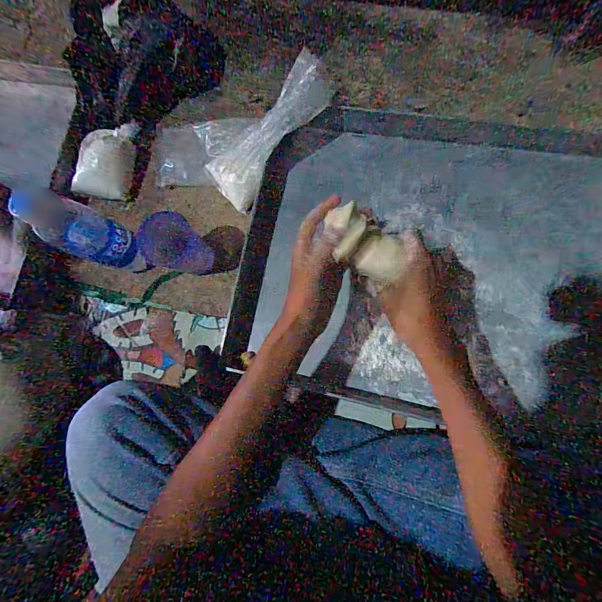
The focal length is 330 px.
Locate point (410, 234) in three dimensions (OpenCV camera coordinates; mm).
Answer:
(167, -102, 509)

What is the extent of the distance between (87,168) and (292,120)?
13.03 inches

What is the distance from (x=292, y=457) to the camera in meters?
0.42

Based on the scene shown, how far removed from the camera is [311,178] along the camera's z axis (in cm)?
50.5

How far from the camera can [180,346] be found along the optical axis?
1.718ft

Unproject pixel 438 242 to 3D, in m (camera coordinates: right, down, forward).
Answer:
(0.204, -0.087, 0.497)

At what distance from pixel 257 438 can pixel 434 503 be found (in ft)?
0.71

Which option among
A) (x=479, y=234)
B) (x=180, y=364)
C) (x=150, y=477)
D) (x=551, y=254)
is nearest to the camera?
(x=150, y=477)

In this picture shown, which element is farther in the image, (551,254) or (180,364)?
(180,364)

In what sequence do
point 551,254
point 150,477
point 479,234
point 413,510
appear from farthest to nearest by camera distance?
1. point 479,234
2. point 551,254
3. point 413,510
4. point 150,477

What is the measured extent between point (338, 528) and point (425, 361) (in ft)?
0.79

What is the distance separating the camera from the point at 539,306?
44.0 centimetres

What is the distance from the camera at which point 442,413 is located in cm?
43.9

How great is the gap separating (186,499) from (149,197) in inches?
17.82

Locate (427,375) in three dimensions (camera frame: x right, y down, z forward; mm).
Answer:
(177, 104, 468)

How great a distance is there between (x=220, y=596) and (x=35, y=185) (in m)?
0.59

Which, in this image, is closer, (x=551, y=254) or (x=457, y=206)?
(x=551, y=254)

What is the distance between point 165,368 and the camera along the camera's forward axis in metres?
0.53

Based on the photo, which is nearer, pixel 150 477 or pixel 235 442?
pixel 150 477

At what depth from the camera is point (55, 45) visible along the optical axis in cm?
48.2

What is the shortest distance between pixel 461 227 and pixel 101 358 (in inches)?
23.50

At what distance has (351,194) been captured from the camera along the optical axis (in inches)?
20.19

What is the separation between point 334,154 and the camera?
49.5 centimetres
